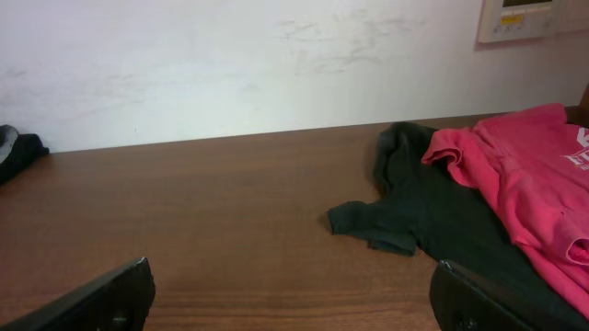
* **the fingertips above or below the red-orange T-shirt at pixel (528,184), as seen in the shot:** Below
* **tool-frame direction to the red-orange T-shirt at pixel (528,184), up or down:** Down
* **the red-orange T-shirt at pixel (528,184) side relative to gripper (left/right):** Right
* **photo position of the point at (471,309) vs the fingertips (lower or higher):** Lower
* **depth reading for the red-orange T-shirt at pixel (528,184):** 13.8 inches
